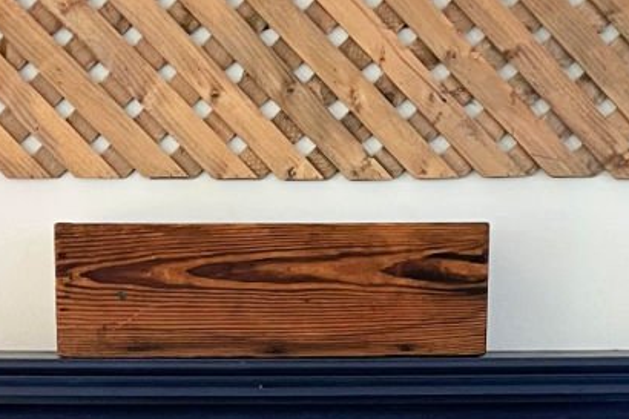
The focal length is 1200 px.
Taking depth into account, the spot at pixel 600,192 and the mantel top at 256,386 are 48 centimeters apart.
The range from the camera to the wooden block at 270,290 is 136 centimeters.
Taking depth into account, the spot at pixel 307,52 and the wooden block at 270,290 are 29 centimeters apart.
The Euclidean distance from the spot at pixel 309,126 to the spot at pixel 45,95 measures 32 centimeters.
